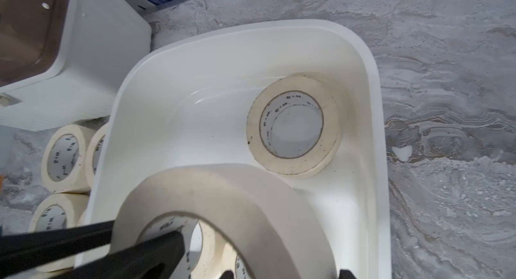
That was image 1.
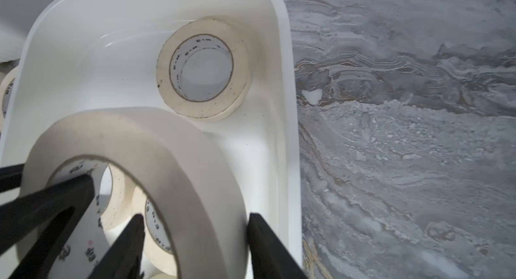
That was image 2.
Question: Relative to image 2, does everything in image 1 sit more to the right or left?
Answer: Right

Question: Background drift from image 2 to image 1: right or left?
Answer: Right

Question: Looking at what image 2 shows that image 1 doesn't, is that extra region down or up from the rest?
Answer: Down

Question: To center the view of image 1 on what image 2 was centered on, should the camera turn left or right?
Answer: Right

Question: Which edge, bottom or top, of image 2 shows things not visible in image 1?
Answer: Bottom

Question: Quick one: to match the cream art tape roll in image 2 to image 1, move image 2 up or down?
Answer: Down

